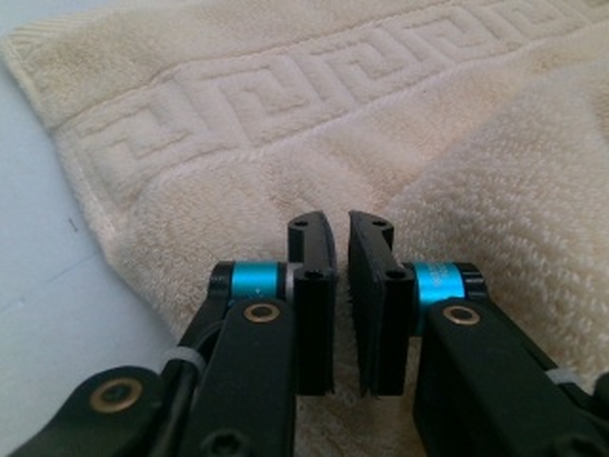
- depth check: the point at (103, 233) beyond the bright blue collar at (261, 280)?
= Yes.
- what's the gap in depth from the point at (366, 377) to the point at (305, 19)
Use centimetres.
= 9.7
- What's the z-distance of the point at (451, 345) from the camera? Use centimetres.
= 6.2
